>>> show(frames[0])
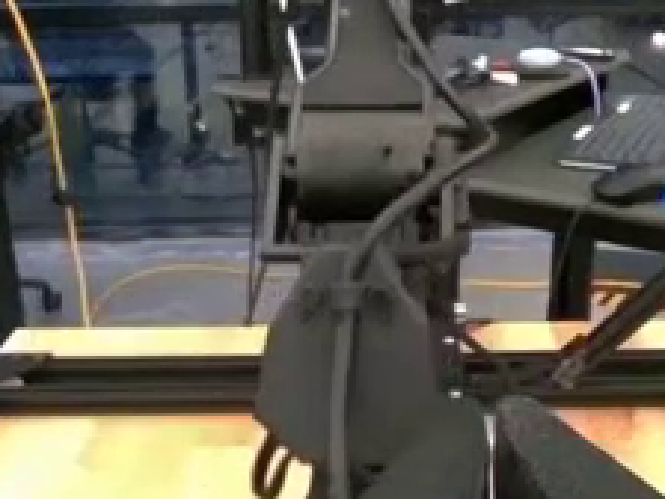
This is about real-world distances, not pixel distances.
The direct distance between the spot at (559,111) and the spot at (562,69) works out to 10 cm.
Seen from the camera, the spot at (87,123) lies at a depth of 375 cm.
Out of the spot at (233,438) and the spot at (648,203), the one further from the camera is the spot at (648,203).
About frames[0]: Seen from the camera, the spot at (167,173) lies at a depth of 379 cm.
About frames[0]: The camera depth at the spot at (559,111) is 150 cm.
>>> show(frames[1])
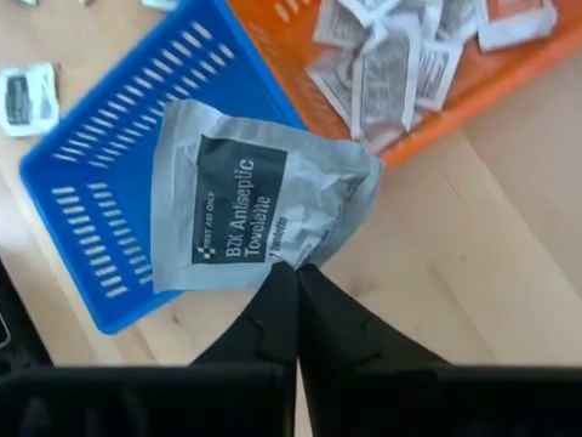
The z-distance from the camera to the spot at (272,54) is 19 cm.
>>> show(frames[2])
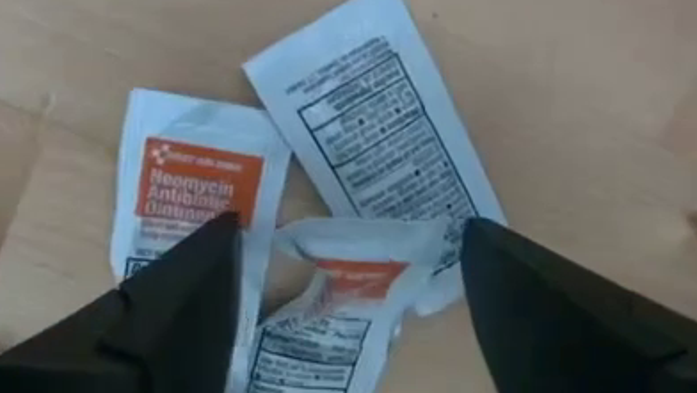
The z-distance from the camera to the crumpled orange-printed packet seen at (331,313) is 12 cm.
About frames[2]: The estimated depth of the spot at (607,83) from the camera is 12 cm.
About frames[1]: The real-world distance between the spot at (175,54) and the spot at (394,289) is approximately 17 cm.
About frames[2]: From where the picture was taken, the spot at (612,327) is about 7 cm away.
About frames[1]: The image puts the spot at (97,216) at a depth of 24 cm.
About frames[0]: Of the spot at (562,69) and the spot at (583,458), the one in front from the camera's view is the spot at (583,458).
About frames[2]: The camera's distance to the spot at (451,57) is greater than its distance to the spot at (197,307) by 4 cm.
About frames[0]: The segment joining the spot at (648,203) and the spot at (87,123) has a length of 297 cm.
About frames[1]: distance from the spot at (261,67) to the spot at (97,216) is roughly 14 cm
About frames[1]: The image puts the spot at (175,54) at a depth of 20 cm.
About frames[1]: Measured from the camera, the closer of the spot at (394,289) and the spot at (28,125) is the spot at (394,289).
